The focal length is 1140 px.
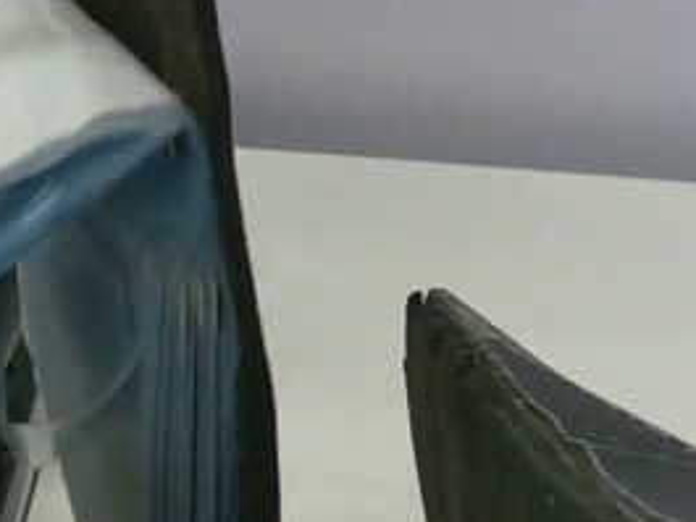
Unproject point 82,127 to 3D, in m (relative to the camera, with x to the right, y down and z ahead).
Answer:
(-0.023, -0.012, 0.097)

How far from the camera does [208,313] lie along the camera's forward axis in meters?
0.10

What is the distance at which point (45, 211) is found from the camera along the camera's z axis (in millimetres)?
97

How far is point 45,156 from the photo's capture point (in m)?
0.10

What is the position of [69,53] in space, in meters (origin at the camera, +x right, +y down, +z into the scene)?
(-0.029, -0.022, 0.114)

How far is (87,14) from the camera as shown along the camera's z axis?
127mm

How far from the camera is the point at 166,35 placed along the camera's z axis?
0.10m

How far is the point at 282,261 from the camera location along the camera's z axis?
0.68 meters

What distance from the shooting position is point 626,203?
0.75 meters

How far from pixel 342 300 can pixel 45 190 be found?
0.56 meters

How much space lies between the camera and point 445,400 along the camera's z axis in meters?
0.13

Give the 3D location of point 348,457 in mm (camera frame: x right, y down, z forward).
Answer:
(-2, 98, 582)

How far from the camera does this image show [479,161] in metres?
0.81

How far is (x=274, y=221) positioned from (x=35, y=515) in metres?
0.25
